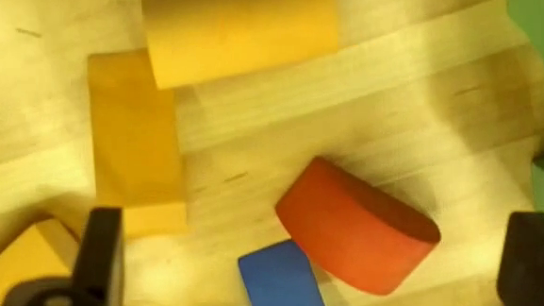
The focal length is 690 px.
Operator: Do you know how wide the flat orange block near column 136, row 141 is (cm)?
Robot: roughly 3.7 cm
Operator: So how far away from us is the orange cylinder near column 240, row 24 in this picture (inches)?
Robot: roughly 10.5 in
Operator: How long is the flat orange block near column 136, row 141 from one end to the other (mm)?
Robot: roughly 81 mm
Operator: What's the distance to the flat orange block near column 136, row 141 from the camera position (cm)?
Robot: roughly 29.4 cm
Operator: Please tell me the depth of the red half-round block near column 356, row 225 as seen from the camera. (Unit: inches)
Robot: roughly 12.6 in
